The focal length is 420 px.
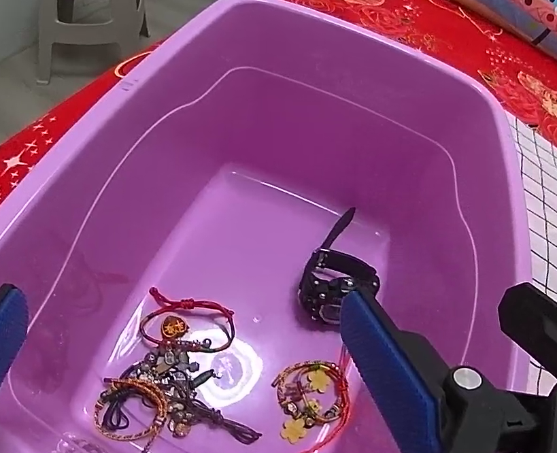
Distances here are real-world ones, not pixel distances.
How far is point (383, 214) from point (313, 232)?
0.08 metres

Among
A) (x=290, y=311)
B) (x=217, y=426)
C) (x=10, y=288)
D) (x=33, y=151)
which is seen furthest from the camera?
(x=33, y=151)

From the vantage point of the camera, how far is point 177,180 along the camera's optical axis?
1.085ft

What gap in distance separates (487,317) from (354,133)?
21.7cm

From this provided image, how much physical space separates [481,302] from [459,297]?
0.03 m

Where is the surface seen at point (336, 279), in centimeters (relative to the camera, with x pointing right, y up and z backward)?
(5.1, -4.7, -36.0)

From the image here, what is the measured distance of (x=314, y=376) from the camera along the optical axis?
332 mm

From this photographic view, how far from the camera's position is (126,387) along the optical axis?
285 mm

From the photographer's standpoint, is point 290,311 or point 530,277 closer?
point 530,277

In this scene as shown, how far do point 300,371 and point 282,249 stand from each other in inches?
4.74

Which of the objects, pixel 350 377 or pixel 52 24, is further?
pixel 52 24

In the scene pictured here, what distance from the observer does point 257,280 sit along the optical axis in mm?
373

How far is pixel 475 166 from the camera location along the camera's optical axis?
0.30 m

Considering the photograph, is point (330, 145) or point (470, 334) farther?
point (330, 145)

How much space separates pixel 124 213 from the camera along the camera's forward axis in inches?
10.17

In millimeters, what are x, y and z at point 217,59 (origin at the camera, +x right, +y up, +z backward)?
(-45, 132, -310)

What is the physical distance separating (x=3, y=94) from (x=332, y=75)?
1.27 metres

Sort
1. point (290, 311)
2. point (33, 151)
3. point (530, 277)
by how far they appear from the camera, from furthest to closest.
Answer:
point (33, 151) > point (290, 311) > point (530, 277)

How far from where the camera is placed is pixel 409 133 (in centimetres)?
35.6

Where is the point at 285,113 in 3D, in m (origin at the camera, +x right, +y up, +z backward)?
(0.008, 0.105, -0.380)

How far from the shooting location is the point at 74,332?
24.1 cm

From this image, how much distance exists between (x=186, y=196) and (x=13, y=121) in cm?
105.7

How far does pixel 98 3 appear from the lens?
1205mm
